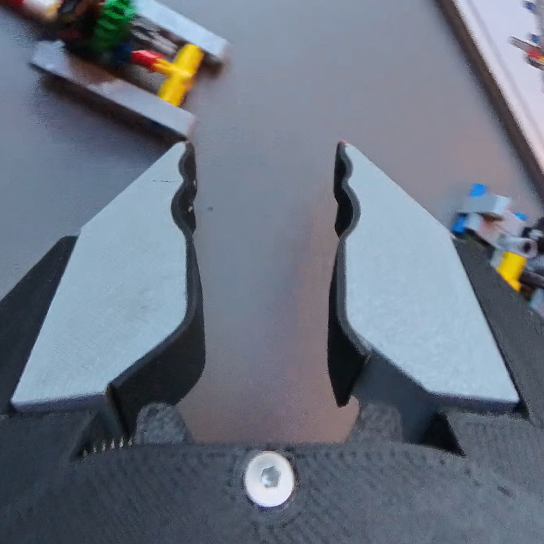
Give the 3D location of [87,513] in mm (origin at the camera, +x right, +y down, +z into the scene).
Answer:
(-20, 25, 53)

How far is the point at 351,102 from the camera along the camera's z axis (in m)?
0.165

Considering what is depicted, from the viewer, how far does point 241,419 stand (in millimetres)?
167

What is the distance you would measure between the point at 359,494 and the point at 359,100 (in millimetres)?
150

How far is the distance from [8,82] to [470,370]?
0.152 m

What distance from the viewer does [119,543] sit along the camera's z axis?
2.02 inches

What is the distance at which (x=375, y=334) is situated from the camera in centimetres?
7.5

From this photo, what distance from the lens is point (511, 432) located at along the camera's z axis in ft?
0.212

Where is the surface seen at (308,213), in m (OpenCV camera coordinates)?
(0.015, -0.025, 0.166)

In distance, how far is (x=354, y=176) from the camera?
112 mm

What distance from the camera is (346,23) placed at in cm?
16.0

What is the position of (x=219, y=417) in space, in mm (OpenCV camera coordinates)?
(-18, 48, 165)

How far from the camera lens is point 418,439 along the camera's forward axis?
7.3cm

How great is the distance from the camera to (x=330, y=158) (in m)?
0.166
